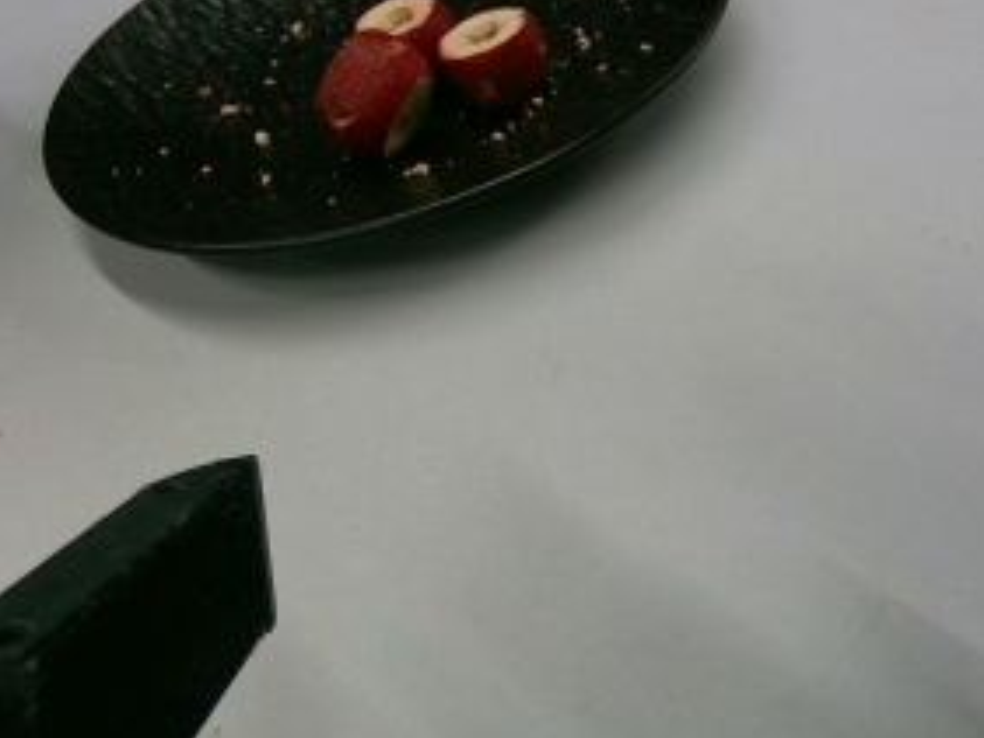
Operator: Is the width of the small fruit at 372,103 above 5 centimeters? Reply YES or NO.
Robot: NO
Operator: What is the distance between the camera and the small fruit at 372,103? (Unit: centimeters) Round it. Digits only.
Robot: 18
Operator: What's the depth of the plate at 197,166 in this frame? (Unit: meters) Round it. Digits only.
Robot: 0.21
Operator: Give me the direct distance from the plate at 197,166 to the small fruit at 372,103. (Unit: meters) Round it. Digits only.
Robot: 0.07
